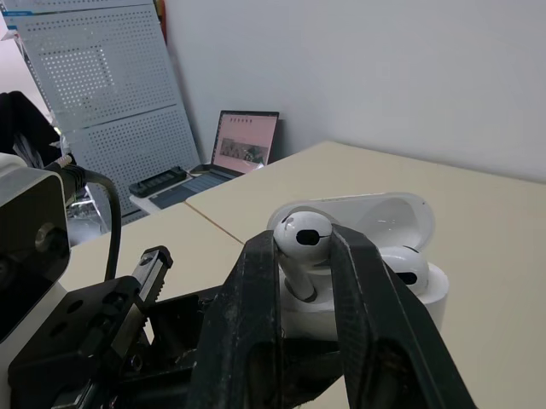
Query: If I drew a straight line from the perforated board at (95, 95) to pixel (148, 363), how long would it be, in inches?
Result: approximately 49.7 in
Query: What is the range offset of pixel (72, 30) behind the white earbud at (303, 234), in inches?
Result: approximately 38.2 in
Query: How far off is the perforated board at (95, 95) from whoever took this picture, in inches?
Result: approximately 45.5 in
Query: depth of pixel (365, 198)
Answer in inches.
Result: approximately 4.5 in
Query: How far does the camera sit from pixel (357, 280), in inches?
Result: approximately 2.7 in
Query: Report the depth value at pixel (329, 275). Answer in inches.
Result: approximately 3.8 in
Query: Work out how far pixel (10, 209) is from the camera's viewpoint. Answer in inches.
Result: approximately 3.7 in
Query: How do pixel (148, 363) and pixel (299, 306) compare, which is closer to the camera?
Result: pixel (299, 306)
